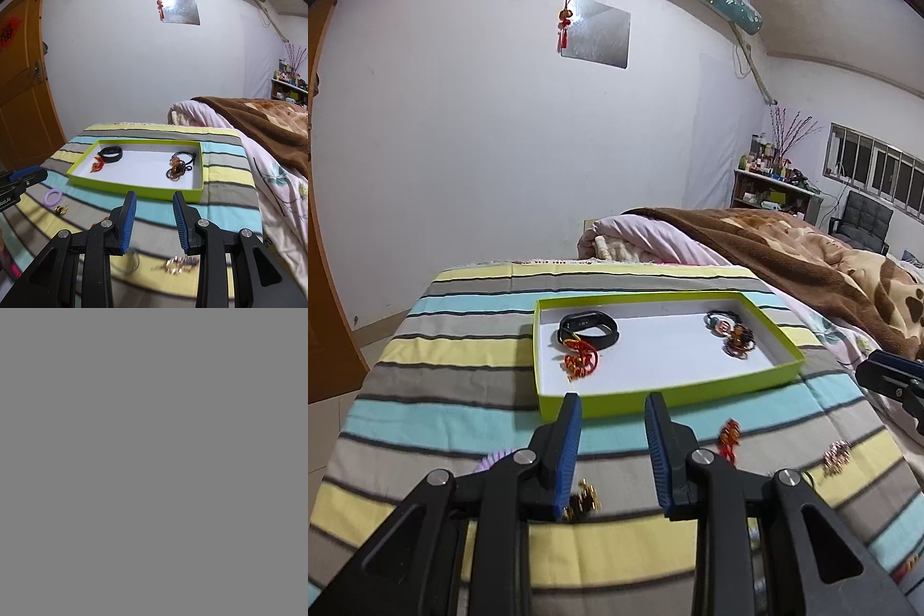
less depth (point (232, 170) vs point (166, 51)) = point (232, 170)
farthest of point (141, 115) and point (88, 198) = point (141, 115)
estimated 3D distance, point (140, 149) to point (166, 51) = 47.4 inches
closest between point (140, 149) and point (88, 92) = point (140, 149)
depth reading for point (270, 191) = 11.6 inches
